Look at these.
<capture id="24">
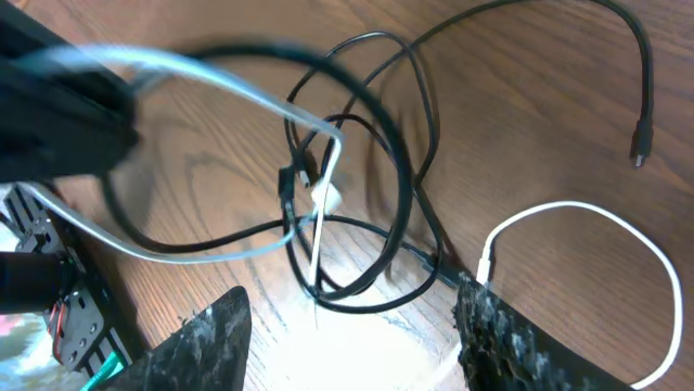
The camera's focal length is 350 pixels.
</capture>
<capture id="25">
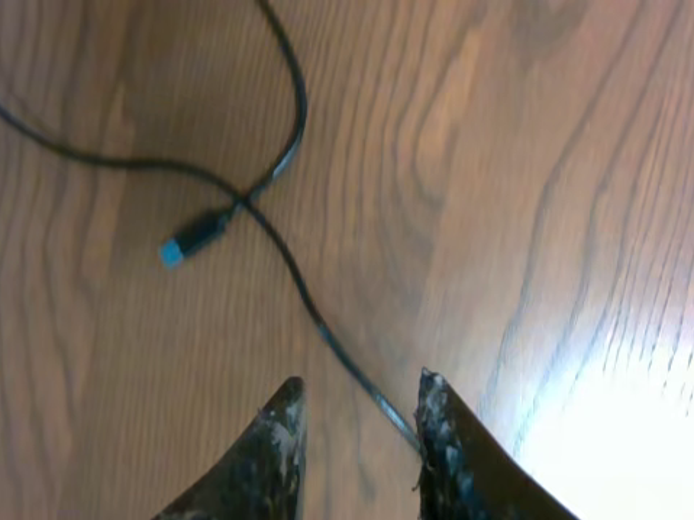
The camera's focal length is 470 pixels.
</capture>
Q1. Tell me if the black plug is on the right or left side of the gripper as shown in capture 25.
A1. left

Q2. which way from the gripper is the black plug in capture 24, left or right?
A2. right

